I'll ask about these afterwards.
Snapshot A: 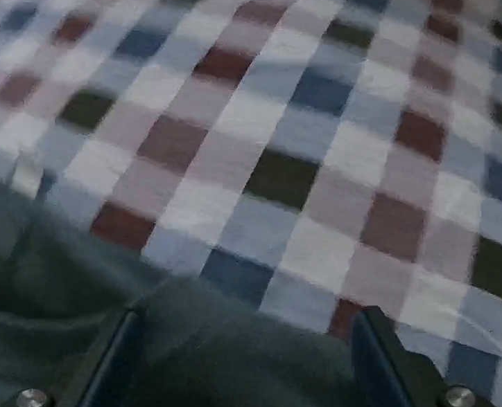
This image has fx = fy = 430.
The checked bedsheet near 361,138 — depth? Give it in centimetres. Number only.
18.4
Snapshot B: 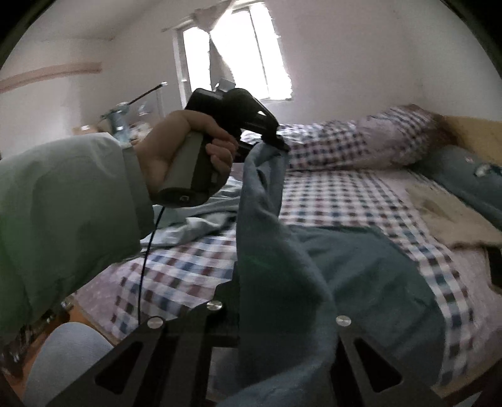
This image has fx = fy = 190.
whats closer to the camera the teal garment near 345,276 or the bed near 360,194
teal garment
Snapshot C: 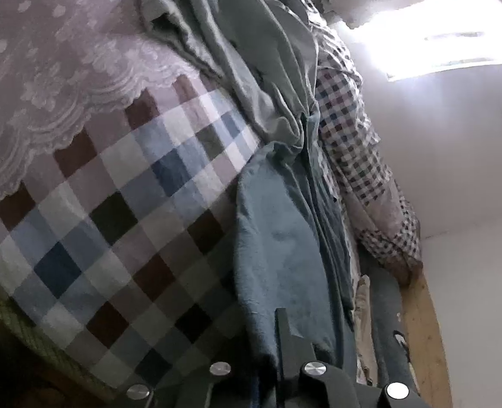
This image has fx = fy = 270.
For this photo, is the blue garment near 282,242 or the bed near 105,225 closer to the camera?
bed
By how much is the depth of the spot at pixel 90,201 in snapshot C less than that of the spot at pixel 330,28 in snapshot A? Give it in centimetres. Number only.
8.0
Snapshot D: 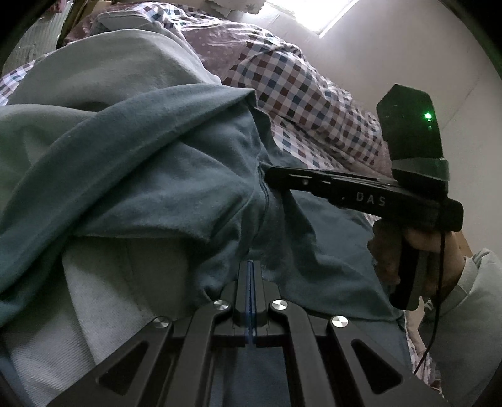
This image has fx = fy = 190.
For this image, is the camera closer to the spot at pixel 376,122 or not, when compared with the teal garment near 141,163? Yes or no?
No.
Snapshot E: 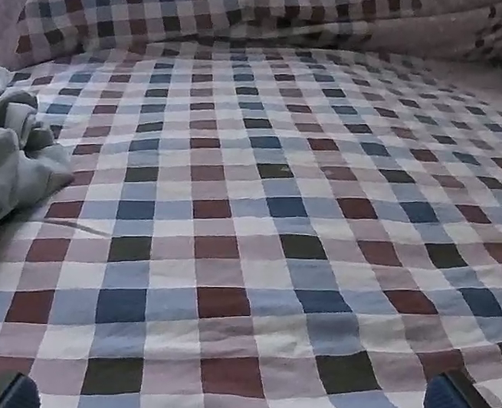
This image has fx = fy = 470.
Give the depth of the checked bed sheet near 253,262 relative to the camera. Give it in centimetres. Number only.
25.9
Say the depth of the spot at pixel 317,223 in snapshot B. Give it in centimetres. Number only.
46.7
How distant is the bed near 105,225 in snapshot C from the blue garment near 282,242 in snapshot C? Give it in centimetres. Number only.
18.0
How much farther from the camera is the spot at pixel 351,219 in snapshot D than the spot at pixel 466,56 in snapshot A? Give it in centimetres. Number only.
16.2
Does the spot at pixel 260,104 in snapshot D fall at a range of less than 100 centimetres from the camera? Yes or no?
Yes.
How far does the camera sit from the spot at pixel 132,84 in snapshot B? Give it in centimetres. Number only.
151.9
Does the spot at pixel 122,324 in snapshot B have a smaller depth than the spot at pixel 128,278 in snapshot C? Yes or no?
No.
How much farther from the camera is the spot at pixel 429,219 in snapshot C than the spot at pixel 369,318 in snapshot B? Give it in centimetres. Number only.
138.1
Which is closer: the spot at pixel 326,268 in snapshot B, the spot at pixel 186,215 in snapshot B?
spot at pixel 326,268 in snapshot B
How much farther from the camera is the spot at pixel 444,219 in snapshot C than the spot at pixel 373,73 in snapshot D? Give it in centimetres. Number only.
82.2
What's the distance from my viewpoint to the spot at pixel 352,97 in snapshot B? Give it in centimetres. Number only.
105.6
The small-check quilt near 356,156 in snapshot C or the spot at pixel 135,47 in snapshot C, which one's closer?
spot at pixel 135,47 in snapshot C
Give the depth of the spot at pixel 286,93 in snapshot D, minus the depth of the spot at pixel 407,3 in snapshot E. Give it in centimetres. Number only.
-25.4
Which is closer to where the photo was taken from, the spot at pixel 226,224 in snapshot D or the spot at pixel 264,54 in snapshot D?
spot at pixel 226,224 in snapshot D
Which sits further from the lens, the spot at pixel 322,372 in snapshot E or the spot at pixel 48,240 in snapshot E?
spot at pixel 48,240 in snapshot E
